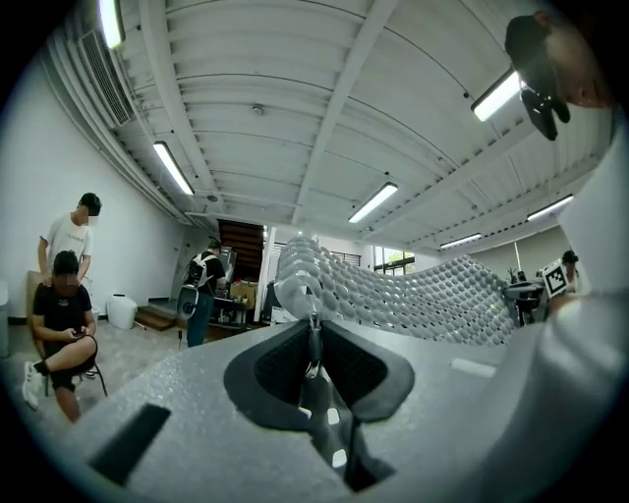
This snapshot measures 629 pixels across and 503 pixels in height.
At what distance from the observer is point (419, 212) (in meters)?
2.673

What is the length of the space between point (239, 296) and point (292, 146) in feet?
9.268

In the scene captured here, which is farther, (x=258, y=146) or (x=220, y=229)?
(x=220, y=229)

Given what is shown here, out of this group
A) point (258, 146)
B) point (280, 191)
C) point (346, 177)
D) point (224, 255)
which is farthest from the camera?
point (224, 255)

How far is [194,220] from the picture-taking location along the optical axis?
3189mm

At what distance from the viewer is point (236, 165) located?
1.939 meters

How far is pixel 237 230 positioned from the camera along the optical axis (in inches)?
146.23

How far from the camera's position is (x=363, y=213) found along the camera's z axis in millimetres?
2405

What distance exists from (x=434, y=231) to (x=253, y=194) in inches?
177.51

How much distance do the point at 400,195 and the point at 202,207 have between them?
4.194 meters

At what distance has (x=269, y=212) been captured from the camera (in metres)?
3.322

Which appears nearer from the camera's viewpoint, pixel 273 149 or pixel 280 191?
pixel 273 149

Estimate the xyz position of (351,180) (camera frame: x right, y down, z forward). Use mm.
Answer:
(573, -1039, 2125)

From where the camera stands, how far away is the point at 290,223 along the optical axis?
3.437 meters

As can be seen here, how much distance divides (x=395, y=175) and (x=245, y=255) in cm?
416.1

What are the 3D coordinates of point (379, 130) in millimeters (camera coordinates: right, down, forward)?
(713, -1278, 1277)

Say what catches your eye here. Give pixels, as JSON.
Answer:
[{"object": "bath mat", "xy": [423, 295]}]

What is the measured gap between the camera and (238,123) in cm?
128.5
